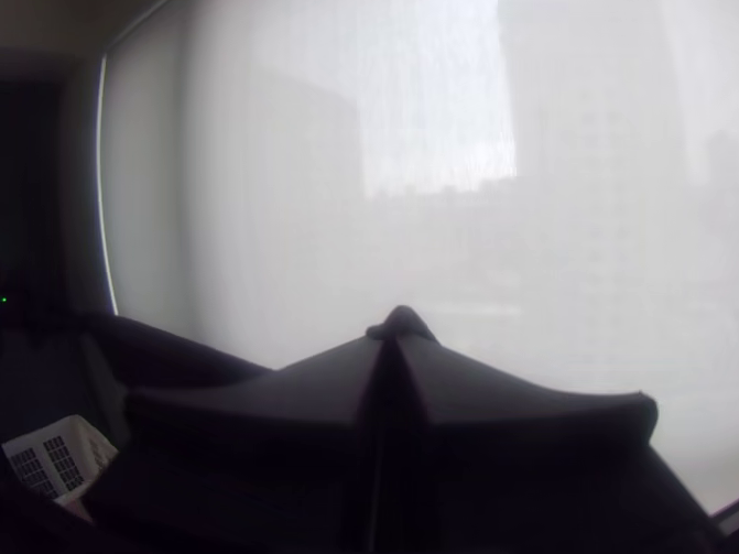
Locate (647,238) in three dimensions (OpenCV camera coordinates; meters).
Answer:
(0.397, -0.046, 0.436)

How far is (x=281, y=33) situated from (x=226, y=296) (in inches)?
21.49

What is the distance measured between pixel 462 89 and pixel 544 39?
6.06 inches

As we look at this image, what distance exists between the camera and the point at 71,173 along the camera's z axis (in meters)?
1.031

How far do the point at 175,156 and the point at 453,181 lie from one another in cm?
63.2

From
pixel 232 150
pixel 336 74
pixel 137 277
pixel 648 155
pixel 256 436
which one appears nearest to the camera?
pixel 256 436

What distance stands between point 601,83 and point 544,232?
9.56 inches

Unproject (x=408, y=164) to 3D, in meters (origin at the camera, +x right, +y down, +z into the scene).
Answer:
(0.059, -0.172, 0.563)

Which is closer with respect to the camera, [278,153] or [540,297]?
[540,297]

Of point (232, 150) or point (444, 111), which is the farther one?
point (232, 150)

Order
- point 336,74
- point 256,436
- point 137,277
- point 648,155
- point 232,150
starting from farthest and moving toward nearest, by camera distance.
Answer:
1. point 137,277
2. point 232,150
3. point 336,74
4. point 648,155
5. point 256,436

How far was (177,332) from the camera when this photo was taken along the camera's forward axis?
33.93 inches

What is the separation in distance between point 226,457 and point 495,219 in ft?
1.771

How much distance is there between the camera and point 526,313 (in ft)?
1.766

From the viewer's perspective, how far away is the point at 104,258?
3.215 feet

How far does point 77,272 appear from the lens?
3.618ft

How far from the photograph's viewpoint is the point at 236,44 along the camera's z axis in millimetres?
642

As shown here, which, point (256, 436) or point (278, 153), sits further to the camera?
point (278, 153)

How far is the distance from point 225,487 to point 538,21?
615 mm

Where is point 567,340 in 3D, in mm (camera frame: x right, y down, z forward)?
(300, 104, 518)

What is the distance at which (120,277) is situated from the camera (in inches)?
37.38

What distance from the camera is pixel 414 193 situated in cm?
56.8

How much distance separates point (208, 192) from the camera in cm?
73.8
